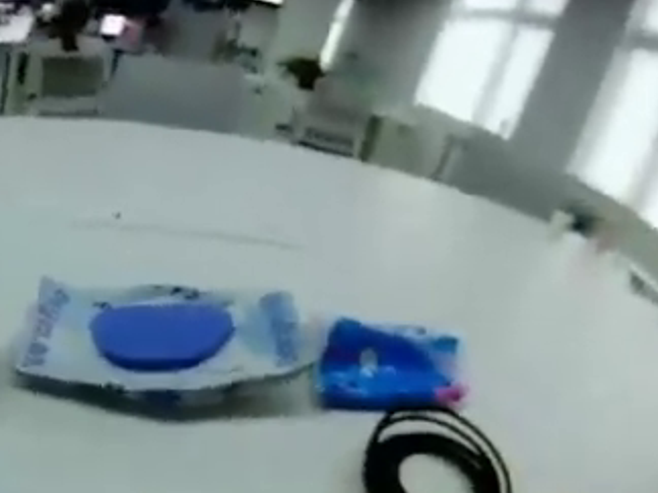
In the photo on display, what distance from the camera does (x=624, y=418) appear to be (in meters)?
0.40

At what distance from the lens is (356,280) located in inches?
19.81

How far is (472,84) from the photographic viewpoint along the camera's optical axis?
3.52 meters

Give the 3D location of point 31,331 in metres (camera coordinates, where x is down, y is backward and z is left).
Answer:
(0.049, -0.253, 0.215)

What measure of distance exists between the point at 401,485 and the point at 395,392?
0.09 m

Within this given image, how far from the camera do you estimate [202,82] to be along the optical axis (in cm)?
128.1

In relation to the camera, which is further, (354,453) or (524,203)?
(524,203)

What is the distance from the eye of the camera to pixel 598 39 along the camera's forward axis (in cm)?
236.9

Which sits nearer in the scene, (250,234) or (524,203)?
(250,234)

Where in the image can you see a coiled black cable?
[437,481]

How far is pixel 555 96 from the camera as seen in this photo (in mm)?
2687

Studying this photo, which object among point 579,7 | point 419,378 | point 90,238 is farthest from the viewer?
point 579,7

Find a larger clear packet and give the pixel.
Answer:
[163,341]

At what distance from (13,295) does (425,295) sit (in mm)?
458

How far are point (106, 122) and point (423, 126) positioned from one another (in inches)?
110.35

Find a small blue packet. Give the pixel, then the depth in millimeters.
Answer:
(390, 364), 354 millimeters

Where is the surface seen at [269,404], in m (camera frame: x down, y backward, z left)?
(0.110, -0.287, 0.043)

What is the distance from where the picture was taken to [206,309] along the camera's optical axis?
1.087ft

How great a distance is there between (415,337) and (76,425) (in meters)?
0.28

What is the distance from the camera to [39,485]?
0.17 meters
